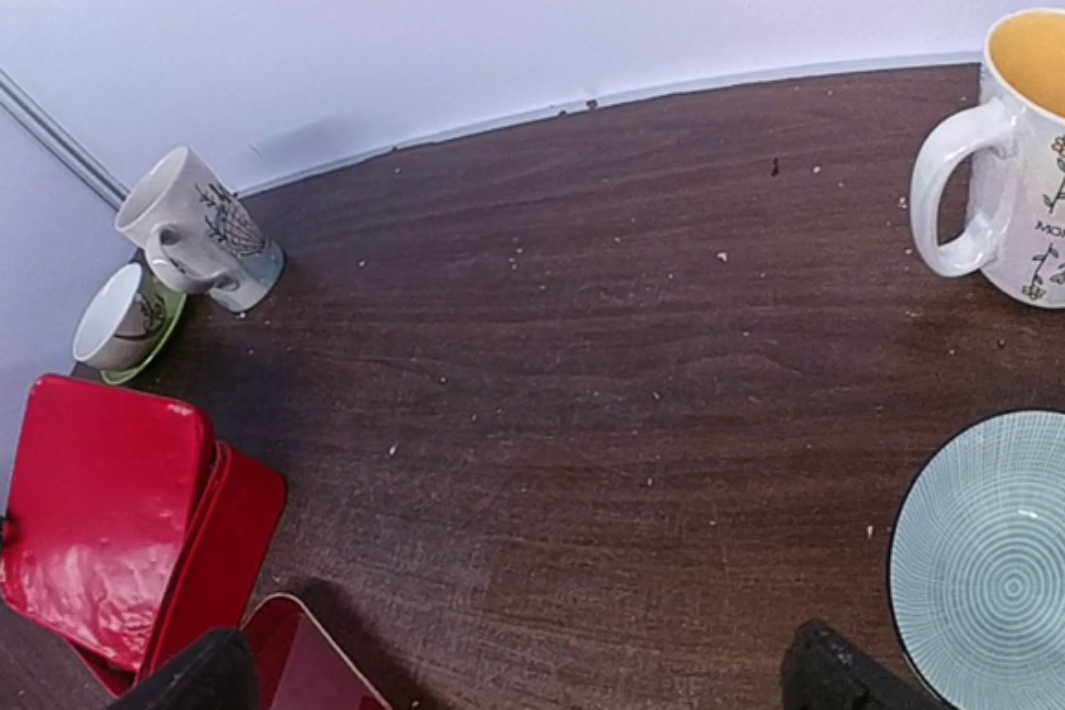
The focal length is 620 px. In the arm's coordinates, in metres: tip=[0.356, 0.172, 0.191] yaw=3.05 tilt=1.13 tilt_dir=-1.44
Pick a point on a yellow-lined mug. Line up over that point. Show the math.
Yellow-lined mug: at (1021, 239)
Where the gripper would land: (703, 706)
Offset right in the picture ~ 0.190 m
Offset up in the picture ~ 0.145 m
Picture right, in the arm's axes = (cos(yaw), sin(yaw)) = (cos(3.05), sin(3.05)) = (-0.996, 0.091)
Picture up, in the arm's axes = (-sin(yaw), cos(yaw)) = (-0.091, -0.996)
Move = offset right * picture right + offset up * picture up = 0.190 * (-0.996, 0.091) + 0.145 * (-0.091, -0.996) = (-0.202, -0.127) m
Goal = tip + move = (0.356, 0.172) + (-0.202, -0.127) = (0.154, 0.045) m
Length of the move = sqrt((-0.202)**2 + (-0.127)**2) = 0.239 m
Lined up already (within 0.02 m)? 0.239 >= 0.02, so no
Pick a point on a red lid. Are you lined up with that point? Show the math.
Red lid: at (112, 461)
Where the gripper would land: (703, 706)
Offset right in the picture ~ -0.329 m
Offset up in the picture ~ 0.140 m
Picture right, in the arm's axes = (cos(yaw), sin(yaw)) = (cos(3.05), sin(3.05)) = (-0.996, 0.091)
Picture up, in the arm's axes = (-sin(yaw), cos(yaw)) = (-0.091, -0.996)
Move = offset right * picture right + offset up * picture up = -0.329 * (-0.996, 0.091) + 0.140 * (-0.091, -0.996) = (0.315, -0.169) m
Goal = tip + move = (0.356, 0.172) + (0.315, -0.169) = (0.671, 0.003) m
Length of the move = sqrt(0.315**2 + (-0.169)**2) = 0.357 m
Lined up (within 0.02 m)? 0.357 >= 0.02, so no
